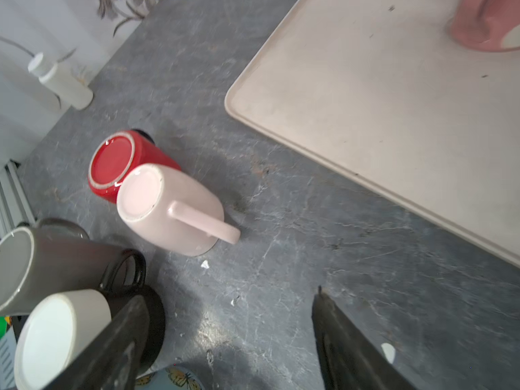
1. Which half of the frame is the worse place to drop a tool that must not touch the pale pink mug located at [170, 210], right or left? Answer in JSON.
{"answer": "left"}
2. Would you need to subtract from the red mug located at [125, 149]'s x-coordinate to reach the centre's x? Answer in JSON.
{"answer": "no"}
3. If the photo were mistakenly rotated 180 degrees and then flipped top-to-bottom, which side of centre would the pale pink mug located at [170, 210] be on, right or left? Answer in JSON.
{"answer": "right"}
